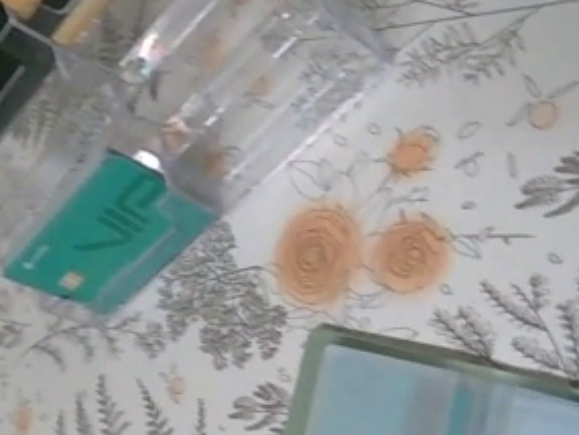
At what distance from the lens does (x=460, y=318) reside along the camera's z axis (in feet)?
0.914

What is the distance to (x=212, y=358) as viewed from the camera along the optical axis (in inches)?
13.59

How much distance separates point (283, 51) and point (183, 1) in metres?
0.047

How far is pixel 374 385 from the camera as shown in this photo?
28.1 centimetres

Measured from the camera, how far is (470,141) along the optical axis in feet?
0.957

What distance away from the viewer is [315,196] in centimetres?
33.0

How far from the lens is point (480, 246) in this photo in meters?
0.280

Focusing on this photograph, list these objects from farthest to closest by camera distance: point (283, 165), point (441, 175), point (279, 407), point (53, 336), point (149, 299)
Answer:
point (53, 336) > point (149, 299) > point (283, 165) > point (279, 407) > point (441, 175)

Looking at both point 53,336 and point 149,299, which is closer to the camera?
point 149,299

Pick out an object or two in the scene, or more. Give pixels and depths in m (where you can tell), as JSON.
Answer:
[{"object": "teal card", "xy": [106, 246], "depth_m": 0.357}, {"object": "clear plastic box", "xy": [226, 51]}]

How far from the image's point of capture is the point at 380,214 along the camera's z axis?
308 millimetres

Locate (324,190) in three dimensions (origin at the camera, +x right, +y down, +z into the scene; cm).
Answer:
(1.3, -1.1, 32.8)

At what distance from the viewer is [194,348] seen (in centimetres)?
35.4

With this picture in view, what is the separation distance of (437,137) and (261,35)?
0.096 meters

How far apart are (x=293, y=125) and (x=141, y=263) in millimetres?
96

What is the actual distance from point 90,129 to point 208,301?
0.319ft

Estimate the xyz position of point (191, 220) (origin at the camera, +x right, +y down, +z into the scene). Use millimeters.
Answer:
(-44, 2, 357)

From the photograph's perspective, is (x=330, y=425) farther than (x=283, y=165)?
No
